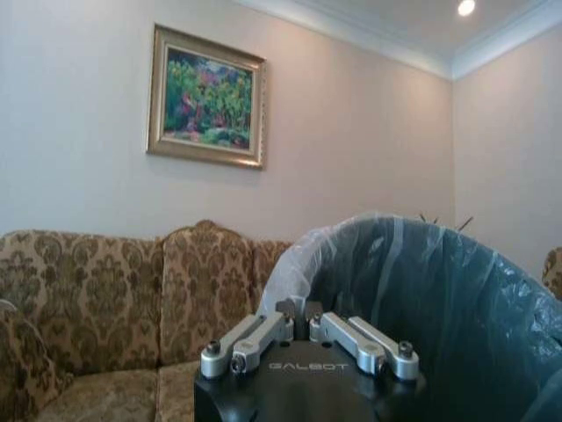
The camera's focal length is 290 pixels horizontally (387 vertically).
true width of the framed painting located at (207, 98) (metres): 0.8
the framed painting located at (207, 98) depth value (metres): 2.0
